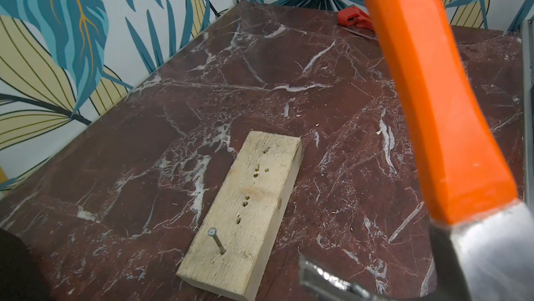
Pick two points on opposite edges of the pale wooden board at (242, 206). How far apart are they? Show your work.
True span ≈ 20.1 cm
Edges: (213, 292), (268, 133)
Span in pixels = √((268 - 213)² + (292 - 133)²) = 168 px
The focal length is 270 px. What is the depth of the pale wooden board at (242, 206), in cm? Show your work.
Distance from the camera = focal length · true span / span in pixels = 270 · 20.1 / 168 = 32.3 cm
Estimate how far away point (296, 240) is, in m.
0.331
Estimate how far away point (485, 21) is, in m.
0.600
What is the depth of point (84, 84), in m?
0.516
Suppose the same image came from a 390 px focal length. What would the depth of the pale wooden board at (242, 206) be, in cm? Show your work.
Distance from the camera = focal length · true span / span in pixels = 390 · 20.1 / 168 = 46.7 cm
